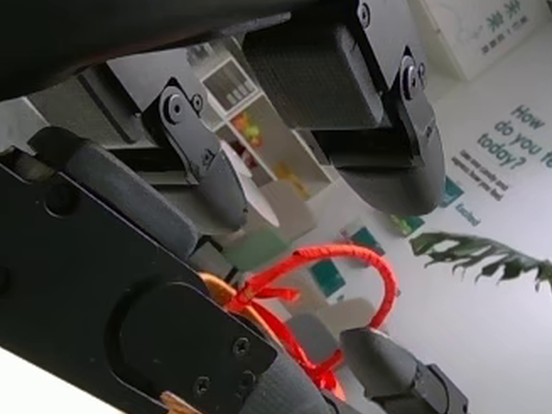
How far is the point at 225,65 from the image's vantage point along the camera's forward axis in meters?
3.844

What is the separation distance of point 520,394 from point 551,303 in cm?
42.5

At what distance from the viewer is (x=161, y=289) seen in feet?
0.334

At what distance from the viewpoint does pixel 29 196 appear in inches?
3.37

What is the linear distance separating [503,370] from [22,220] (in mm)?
2953

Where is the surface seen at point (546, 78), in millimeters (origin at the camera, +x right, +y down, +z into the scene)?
(1539, -731, 3675)

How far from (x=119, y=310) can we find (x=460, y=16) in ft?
13.481

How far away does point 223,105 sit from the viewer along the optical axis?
3942 mm

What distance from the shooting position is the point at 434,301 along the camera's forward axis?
322.1cm

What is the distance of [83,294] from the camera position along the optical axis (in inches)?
3.71

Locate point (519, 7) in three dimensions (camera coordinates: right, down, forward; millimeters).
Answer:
(1488, -1221, 3940)

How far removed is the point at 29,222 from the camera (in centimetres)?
8.6

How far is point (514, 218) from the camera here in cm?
322.6

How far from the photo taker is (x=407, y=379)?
0.263m

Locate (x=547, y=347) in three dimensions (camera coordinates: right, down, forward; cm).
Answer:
(112.5, 58.2, 271.5)

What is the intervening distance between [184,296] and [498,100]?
3.983 meters

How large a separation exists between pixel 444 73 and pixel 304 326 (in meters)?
2.151
